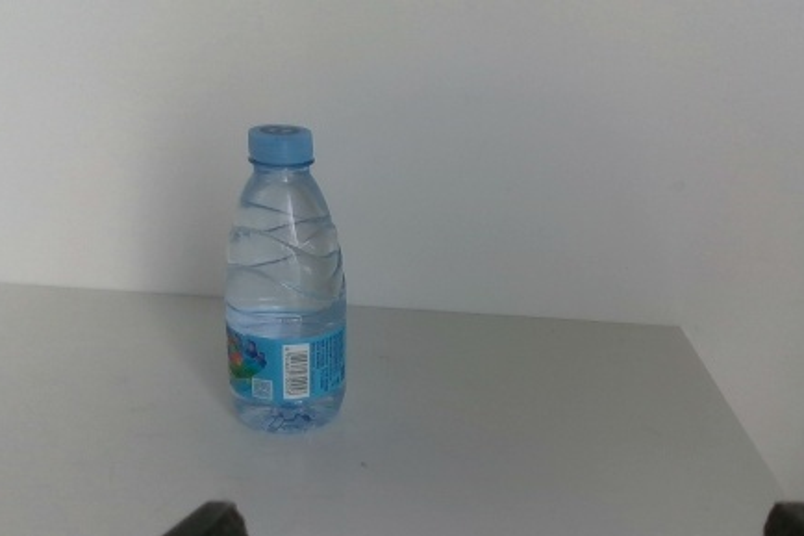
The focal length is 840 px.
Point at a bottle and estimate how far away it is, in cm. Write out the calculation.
Pixel: (286, 280)
Endpoints: (286, 127), (286, 431)
Span in the image = 431 - 127 = 304 px
Real span ≈ 17.1 cm
Distance = focal length × real span / span in the image = 840 × 17.1 / 304 = 47.3 cm
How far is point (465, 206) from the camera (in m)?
0.640
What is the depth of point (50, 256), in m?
0.654
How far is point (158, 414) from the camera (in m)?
0.494
